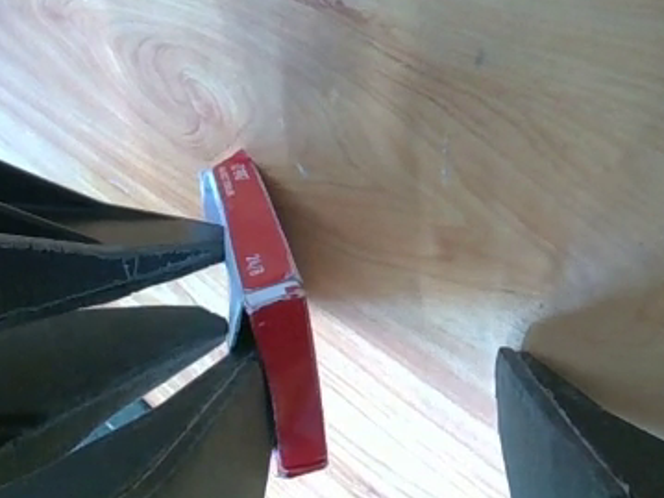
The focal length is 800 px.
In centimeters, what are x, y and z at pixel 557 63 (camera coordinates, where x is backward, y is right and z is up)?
(-11.3, 3.3, 2.7)

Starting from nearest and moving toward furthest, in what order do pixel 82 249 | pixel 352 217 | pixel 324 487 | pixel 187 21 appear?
pixel 82 249 → pixel 352 217 → pixel 187 21 → pixel 324 487

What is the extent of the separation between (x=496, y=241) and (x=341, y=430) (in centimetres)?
9.8

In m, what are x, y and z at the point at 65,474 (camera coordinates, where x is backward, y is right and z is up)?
(-0.088, -0.029, -0.024)

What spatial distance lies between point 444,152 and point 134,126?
128 millimetres

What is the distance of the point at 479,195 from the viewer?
0.450 ft

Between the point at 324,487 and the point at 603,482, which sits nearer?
the point at 603,482

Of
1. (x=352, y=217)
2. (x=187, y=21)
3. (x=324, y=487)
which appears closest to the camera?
(x=352, y=217)

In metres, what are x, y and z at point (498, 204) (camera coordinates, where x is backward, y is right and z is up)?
(-0.135, 0.029, 0.008)

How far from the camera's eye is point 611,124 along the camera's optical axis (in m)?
0.110

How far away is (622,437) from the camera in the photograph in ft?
0.302

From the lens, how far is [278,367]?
139 millimetres

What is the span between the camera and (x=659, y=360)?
0.120 metres

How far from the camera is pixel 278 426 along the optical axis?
142 mm

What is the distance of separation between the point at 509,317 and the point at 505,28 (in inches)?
2.09

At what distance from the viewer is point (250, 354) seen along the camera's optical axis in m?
0.137

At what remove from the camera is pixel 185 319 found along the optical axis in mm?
186

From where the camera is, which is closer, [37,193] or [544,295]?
[544,295]

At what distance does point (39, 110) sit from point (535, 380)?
0.779 feet

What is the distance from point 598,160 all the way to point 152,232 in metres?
0.094

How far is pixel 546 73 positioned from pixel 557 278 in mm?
35

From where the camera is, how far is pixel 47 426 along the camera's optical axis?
0.143 m
